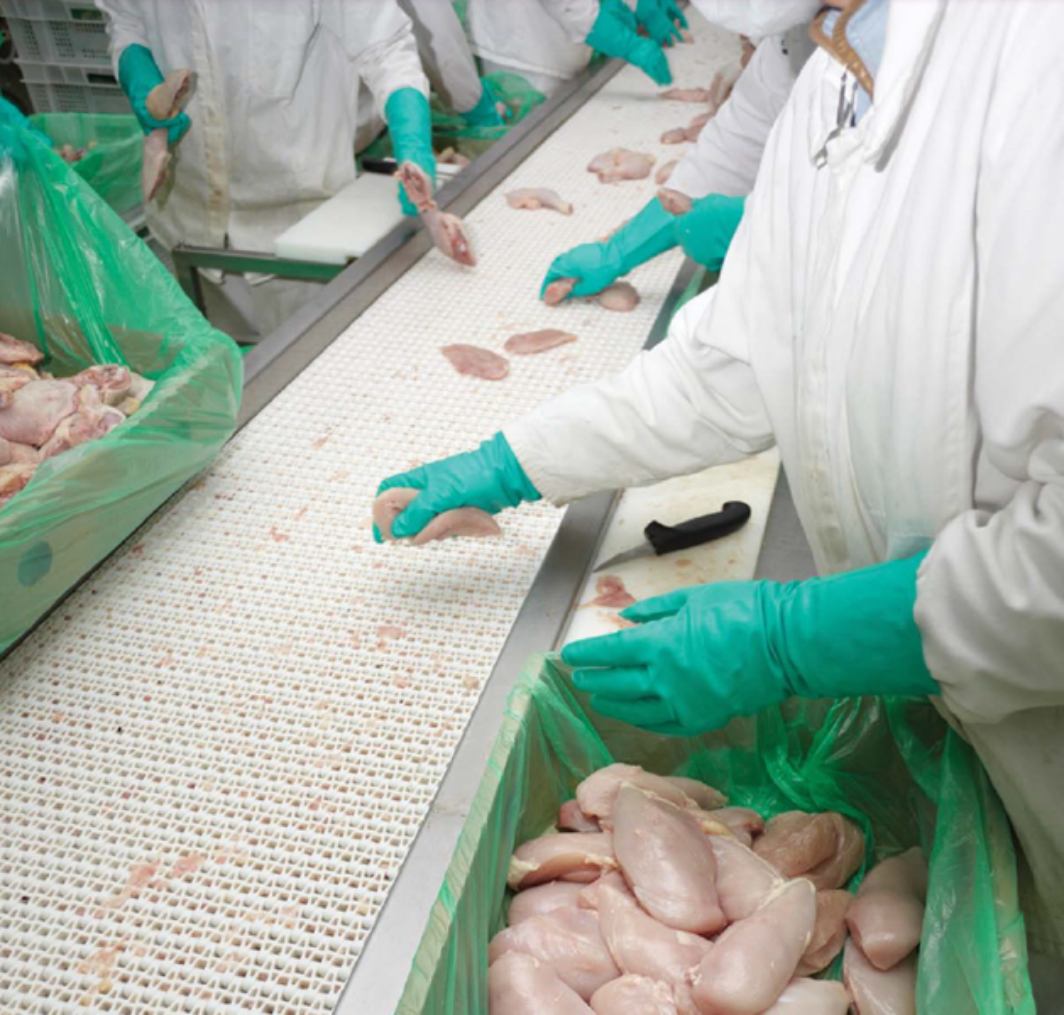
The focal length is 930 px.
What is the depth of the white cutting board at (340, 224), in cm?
254.7
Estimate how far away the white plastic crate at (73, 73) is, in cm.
364.5
